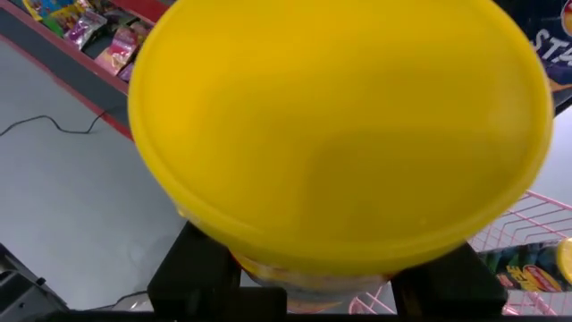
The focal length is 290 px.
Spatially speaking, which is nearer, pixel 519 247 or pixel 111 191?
pixel 519 247

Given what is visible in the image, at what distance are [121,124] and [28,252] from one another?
24.87 inches

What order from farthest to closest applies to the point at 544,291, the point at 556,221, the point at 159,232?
the point at 159,232, the point at 556,221, the point at 544,291

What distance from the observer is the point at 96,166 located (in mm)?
1326

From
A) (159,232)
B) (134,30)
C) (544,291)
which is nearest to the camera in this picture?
(544,291)

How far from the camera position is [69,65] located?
1466 millimetres

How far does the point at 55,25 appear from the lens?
1.014m

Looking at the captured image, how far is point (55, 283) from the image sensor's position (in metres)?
1.133

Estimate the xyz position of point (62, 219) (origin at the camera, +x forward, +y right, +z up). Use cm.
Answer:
(124.0, -95.2, -24.7)

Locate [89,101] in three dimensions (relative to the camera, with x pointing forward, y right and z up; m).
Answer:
(1.369, -0.922, 0.282)

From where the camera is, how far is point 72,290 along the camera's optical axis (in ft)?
3.705

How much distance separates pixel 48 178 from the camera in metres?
1.314

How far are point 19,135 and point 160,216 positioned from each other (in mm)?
860

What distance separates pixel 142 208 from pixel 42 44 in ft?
3.452

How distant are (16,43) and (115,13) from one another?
35.59 inches

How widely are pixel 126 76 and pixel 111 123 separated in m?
0.553

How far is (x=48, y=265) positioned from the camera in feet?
3.826

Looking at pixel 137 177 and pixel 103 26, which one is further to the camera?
pixel 137 177

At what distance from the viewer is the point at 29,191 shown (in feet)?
4.239

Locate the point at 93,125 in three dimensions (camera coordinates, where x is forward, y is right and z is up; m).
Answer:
(1.404, -0.927, 0.173)

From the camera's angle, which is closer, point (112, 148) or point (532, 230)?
point (532, 230)

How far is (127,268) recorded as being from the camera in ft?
3.795

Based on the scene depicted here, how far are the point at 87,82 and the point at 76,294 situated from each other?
3.137 feet
